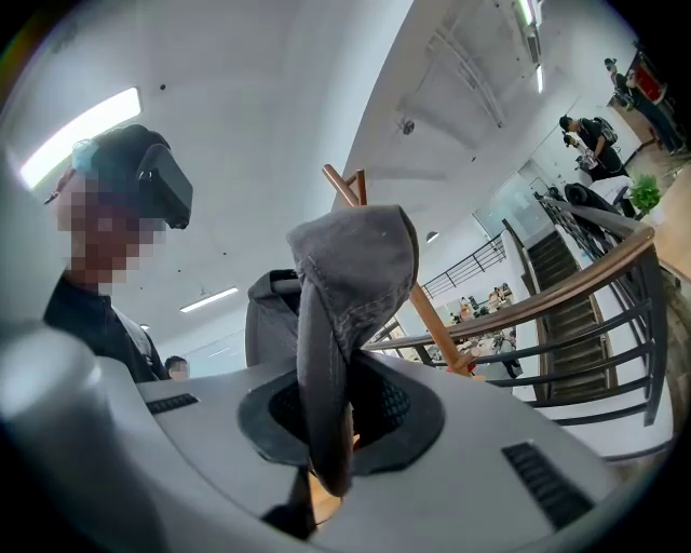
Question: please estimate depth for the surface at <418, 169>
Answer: Roughly 2.01 meters from the viewpoint.

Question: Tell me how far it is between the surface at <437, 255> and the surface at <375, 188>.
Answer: Around 4.65 meters.

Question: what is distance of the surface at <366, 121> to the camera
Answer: Around 0.91 meters.

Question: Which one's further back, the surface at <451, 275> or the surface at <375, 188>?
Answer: It would be the surface at <451, 275>.

